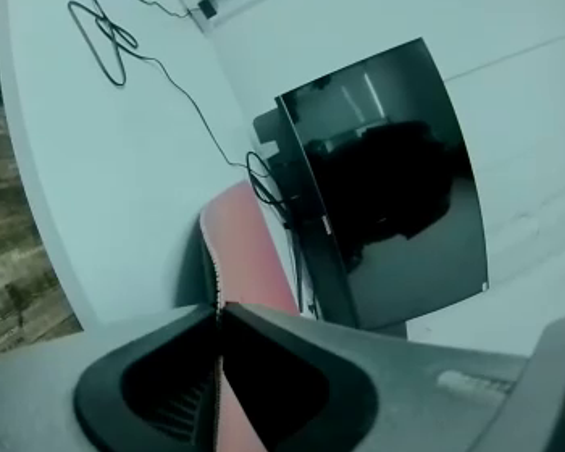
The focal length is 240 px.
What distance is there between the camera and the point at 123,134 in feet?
0.537

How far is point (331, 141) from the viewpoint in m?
0.525

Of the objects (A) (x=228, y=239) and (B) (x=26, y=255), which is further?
(B) (x=26, y=255)

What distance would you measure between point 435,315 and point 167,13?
3.708ft

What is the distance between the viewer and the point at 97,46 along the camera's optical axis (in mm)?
141

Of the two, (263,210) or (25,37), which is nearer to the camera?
(25,37)

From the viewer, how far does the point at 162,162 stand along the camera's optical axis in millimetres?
211

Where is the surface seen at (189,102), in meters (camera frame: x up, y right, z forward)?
(0.182, -0.132, 0.309)

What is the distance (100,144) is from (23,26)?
10.9 centimetres

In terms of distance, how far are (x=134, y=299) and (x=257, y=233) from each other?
29.2cm

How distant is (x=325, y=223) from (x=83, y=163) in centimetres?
51.4

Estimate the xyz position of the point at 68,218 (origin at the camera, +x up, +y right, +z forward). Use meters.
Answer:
(0.000, -0.119, 0.105)

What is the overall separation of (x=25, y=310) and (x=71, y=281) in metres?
0.824

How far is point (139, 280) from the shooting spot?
0.151 metres

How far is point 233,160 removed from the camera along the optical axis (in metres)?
0.427

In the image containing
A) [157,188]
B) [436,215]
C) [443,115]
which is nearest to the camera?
[157,188]

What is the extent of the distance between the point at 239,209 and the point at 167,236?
0.631 ft

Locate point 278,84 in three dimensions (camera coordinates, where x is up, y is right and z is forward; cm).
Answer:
(43.0, 0.3, 67.7)

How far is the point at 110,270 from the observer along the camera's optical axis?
128 millimetres

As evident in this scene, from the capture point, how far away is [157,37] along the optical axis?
25.9 centimetres

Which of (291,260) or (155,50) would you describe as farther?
(291,260)

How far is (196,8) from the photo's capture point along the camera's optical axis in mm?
452

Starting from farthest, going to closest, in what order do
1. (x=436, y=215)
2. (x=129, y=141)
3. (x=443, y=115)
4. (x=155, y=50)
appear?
(x=436, y=215), (x=443, y=115), (x=155, y=50), (x=129, y=141)
